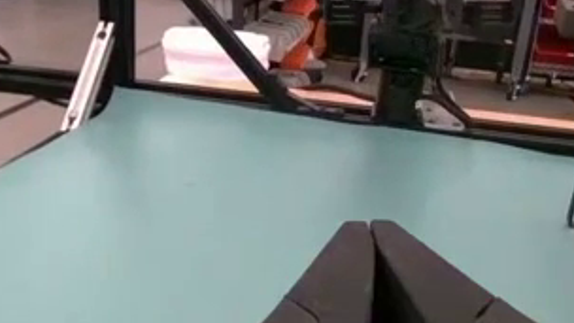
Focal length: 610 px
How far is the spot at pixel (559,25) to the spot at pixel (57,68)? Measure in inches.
80.7 in
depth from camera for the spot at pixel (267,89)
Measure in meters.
0.771 m
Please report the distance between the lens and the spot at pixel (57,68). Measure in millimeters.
856 mm
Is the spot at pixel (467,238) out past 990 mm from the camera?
nope
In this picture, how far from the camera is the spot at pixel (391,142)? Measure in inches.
28.3 in
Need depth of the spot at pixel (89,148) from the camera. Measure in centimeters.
63.6 cm
